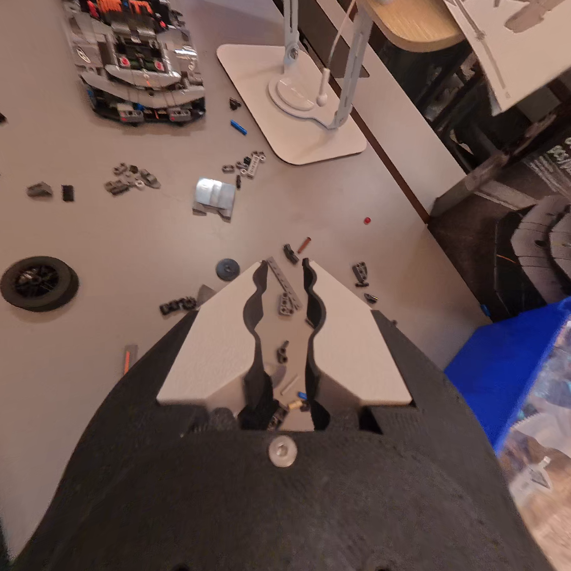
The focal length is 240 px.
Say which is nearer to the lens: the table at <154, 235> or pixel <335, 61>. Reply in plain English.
Of the table at <154, 235> and pixel <335, 61>, nearest the camera position is the table at <154, 235>.
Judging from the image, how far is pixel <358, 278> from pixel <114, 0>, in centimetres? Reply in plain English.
The estimated distance from pixel <114, 0> to pixel <358, 278> is 38.8 centimetres.
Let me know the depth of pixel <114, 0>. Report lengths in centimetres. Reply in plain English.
From the viewpoint of this photo, pixel <114, 0> is 24.4 centimetres away.
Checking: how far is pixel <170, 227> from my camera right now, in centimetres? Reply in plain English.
The range from the camera to pixel <170, 227> is 24.3 centimetres.
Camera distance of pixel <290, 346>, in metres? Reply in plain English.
Seen from the camera, pixel <290, 346> lies at a depth of 0.238 metres.
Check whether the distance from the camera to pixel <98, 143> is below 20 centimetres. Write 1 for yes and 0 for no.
0
